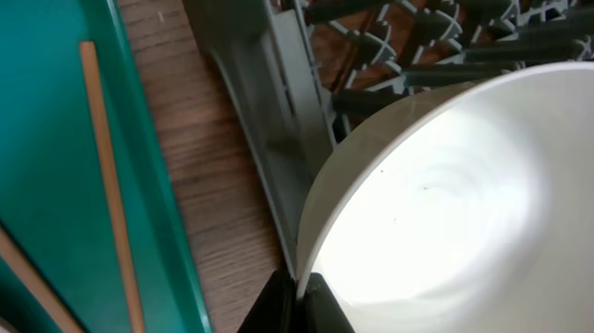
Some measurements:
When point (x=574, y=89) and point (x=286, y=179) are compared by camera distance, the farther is point (x=286, y=179).
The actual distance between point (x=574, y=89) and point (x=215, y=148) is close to 17.5cm.
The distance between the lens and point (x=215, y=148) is 22.3cm.
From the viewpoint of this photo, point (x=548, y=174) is 12.5cm away.
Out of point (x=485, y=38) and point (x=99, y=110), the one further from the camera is point (x=485, y=38).
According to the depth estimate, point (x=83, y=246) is 20.2cm from the camera.
